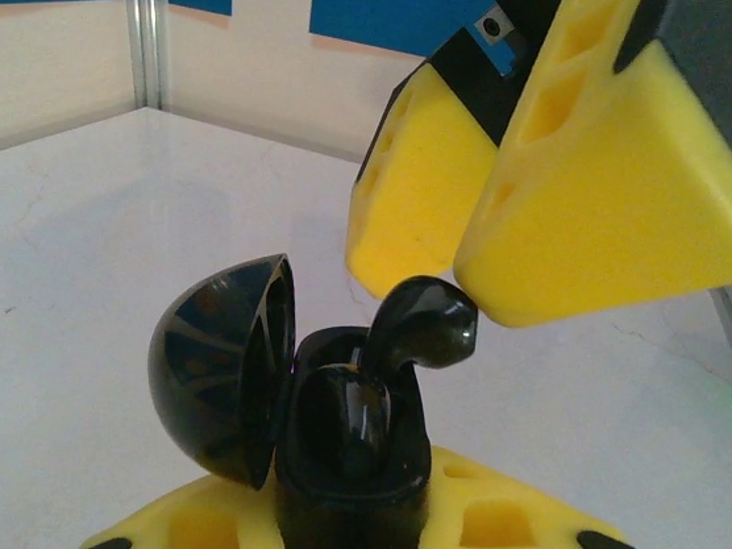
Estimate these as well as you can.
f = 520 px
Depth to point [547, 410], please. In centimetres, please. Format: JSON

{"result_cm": 32.7}

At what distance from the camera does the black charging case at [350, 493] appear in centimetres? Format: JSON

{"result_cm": 5.9}

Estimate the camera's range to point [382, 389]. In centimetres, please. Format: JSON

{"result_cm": 6.8}

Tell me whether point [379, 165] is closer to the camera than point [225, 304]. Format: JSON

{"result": false}

